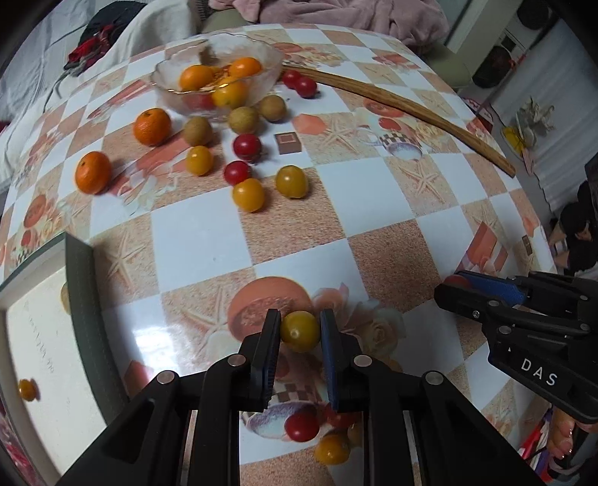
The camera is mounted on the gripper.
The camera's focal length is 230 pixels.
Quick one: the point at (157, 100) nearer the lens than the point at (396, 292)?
no
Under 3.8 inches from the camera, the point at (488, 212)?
no
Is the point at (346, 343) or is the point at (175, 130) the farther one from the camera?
point at (175, 130)
